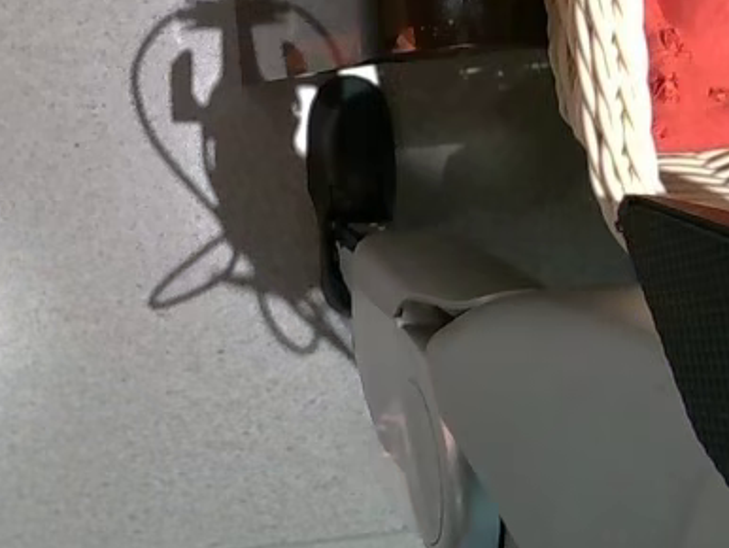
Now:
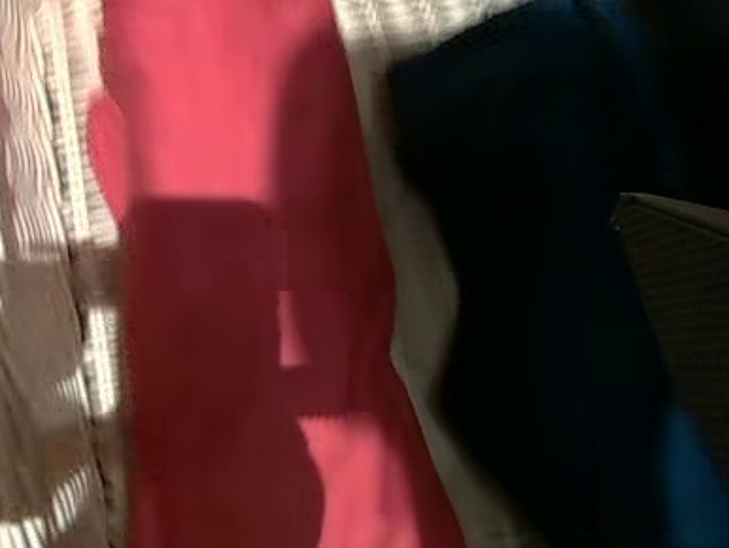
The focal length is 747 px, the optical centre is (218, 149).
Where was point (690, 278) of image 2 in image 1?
on the gripper
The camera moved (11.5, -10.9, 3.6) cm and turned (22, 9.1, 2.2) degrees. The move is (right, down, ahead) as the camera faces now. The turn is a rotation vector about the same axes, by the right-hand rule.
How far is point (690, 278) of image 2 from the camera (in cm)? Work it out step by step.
Match in image 1: it moves with the camera, so can't triangulate
Depth ~ 9.2 cm
